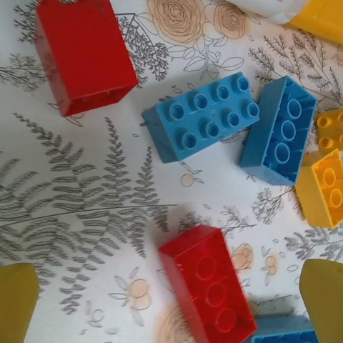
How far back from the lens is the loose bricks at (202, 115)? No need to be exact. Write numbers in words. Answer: fifteen centimetres
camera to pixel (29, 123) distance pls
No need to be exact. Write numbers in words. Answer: thirteen centimetres
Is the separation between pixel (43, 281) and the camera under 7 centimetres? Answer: no
